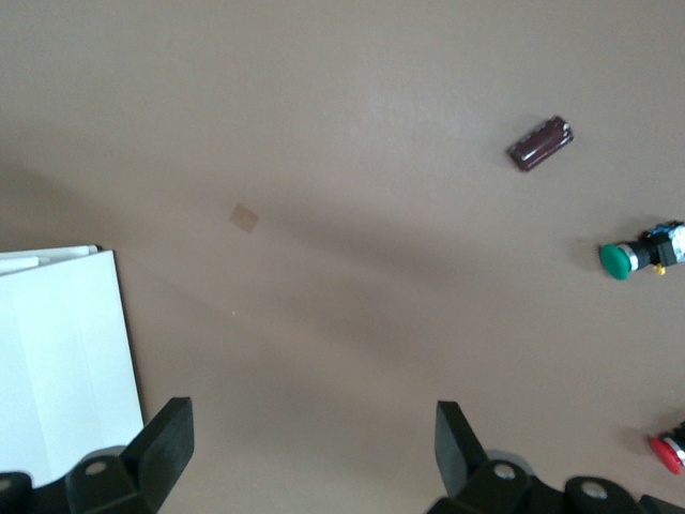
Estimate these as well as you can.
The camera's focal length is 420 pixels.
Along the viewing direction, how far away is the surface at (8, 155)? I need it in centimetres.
It's roughly 49.3 centimetres from the lens.
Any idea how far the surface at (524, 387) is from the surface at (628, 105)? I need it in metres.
approx 0.311 metres
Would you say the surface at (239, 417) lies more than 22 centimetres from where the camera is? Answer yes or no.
yes
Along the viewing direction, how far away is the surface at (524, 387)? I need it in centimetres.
47.0 centimetres from the camera.
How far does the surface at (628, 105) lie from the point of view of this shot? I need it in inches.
Approximately 15.6 inches.
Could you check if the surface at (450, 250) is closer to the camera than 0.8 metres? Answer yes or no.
yes
